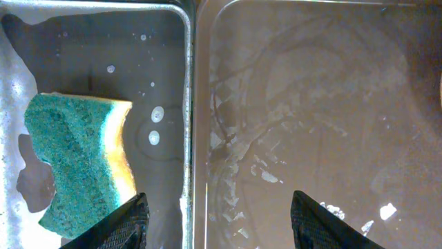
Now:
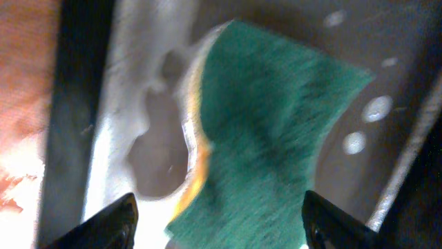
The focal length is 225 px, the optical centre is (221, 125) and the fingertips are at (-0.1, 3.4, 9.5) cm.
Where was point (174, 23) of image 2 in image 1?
[25, 98]
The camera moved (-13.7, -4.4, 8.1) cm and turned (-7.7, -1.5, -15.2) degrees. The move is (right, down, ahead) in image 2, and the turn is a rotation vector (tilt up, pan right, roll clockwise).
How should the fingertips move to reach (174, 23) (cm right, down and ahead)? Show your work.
In image 1: (25, 98)
Lens distortion: small
Without the rotation = (25, 98) rotated by (7.7, 1.5, 15.2) degrees = (45, 17)
Shift in x = 45 - 174 = -129 px
Pixels from centre = 45 - 221 = -176 px
Depth = (focal length * move right - pixels from centre * move ahead) / shift = (225 * (-13.7) - (-176) * 8.1) / (-129) = (-3082.5 - (-1425.6)) / (-129) = -1656.9 / (-129) = 12.8 cm
Right of the camera = (x - centre x) * depth / focal length = (174 - 221) * 12.8 / 225 = -2.7 cm
Down from the camera = (y - centre y) * depth / focal length = (23 - 125) * 12.8 / 225 = -5.8 cm
Offset = (right, down, depth) - fingertips = (-2.7, -5.8, 12.8) - (-0.1, 3.4, 9.5) = (-2.6, -9.2, 3.3) cm
Between the fingers? no
